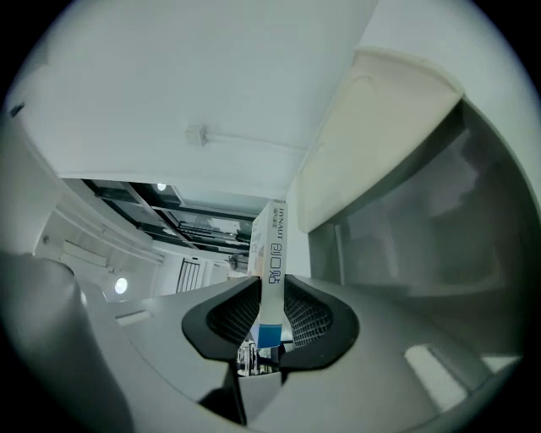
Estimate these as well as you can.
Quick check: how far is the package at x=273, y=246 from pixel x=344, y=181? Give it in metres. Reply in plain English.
In the real scene, the package at x=273, y=246 and pixel x=344, y=181 are separated by 0.101 metres, point to point.
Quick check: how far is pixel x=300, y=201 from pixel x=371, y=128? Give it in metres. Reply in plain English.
In the real scene, pixel x=300, y=201 and pixel x=371, y=128 are separated by 0.176 metres, point to point.
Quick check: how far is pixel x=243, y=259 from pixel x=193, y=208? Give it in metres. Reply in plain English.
In the real scene, pixel x=243, y=259 and pixel x=193, y=208 are separated by 1.929 metres, point to point.
